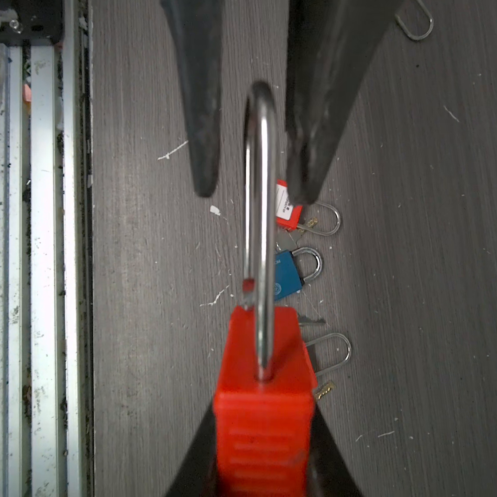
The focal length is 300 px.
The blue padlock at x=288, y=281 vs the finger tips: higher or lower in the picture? In the picture, the blue padlock at x=288, y=281 appears higher than the finger tips.
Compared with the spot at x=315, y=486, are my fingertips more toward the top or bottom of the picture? The fingertips are nearer the top of the picture than the spot at x=315, y=486.
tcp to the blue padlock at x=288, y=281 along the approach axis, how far 6.5 in forward.
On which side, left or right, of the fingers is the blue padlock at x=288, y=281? I'm going with right.
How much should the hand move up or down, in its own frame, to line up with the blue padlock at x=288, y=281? It's 2.9 in down in the gripper's frame.
